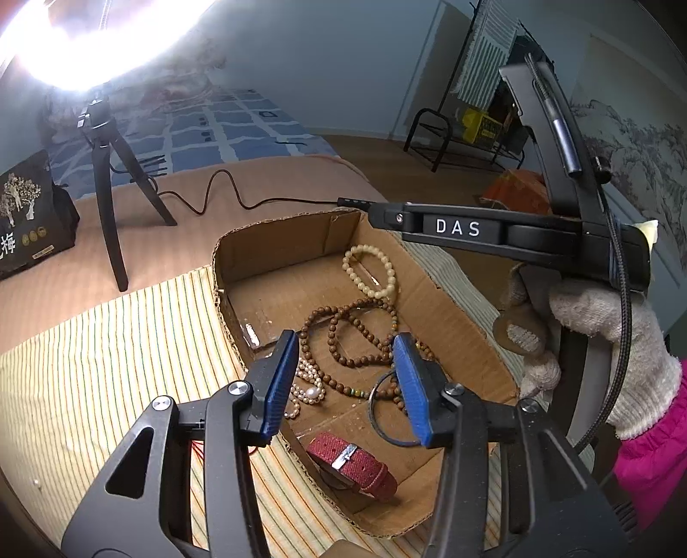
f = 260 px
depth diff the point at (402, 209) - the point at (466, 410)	77 mm.
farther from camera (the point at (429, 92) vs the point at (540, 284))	The point at (429, 92).
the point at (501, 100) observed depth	1522 mm.
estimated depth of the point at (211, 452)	48 mm.
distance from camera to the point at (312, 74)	1271 mm.
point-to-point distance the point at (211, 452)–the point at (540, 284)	160 mm.
